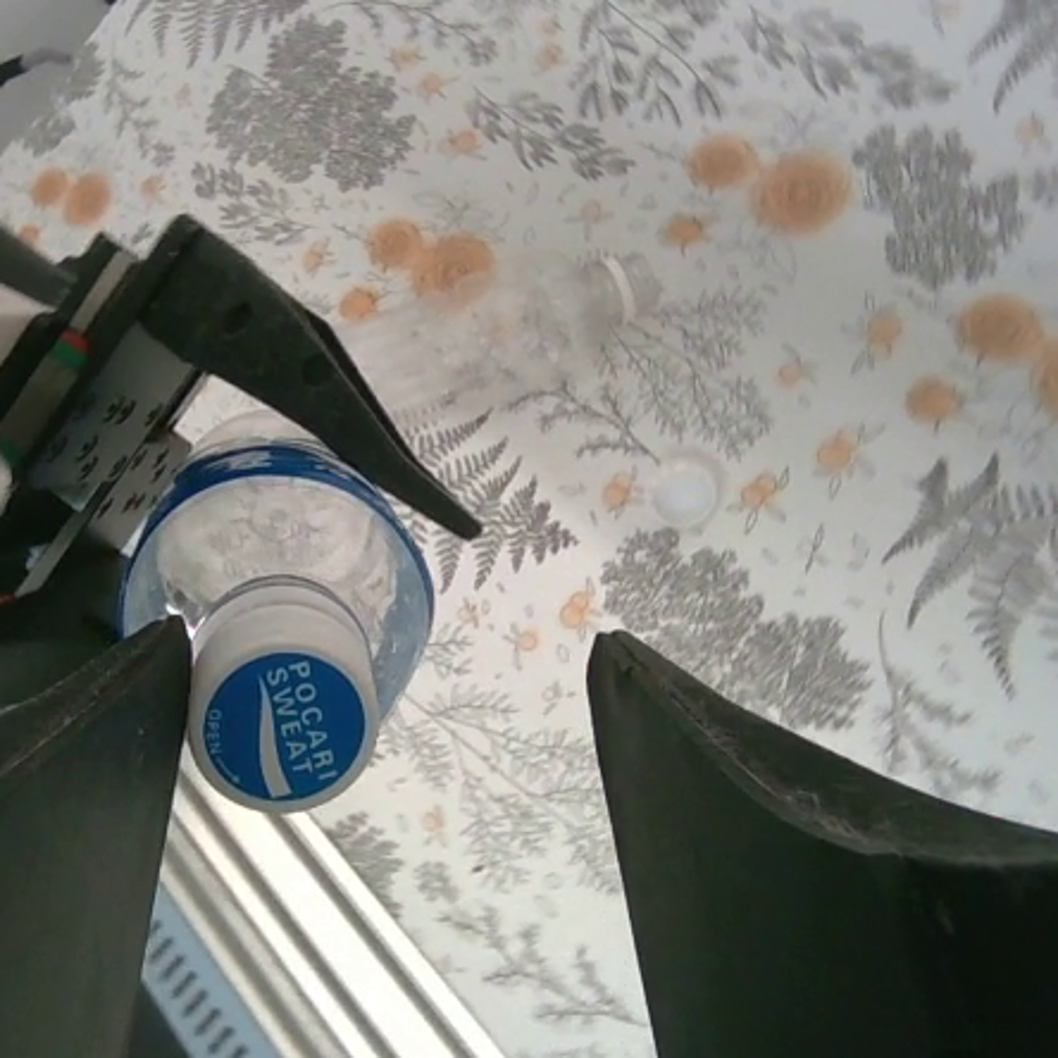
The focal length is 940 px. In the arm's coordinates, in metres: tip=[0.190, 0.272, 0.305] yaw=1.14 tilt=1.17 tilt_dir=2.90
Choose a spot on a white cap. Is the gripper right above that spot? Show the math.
White cap: pixel (282, 696)
Going straight down, the gripper lands at: (389, 645)
Offset right in the image ~ -0.012 m
Offset up in the image ~ -0.009 m
Image right, in the arm's axes = (cos(yaw), sin(yaw)) = (cos(1.14), sin(1.14)) = (0.418, 0.909)
Image up, in the arm's axes = (-sin(yaw), cos(yaw)) = (-0.909, 0.418)
Move = offset right * image right + offset up * image up = -0.012 * (0.418, 0.909) + (-0.009) * (-0.909, 0.418) = (0.003, -0.015) m
Target = tip + move = (0.190, 0.272) + (0.003, -0.015) = (0.193, 0.257) m
Length of the move = sqrt(0.003**2 + (-0.015)**2) = 0.015 m
Lined up (within 0.02 m)? 0.015 < 0.02, so yes
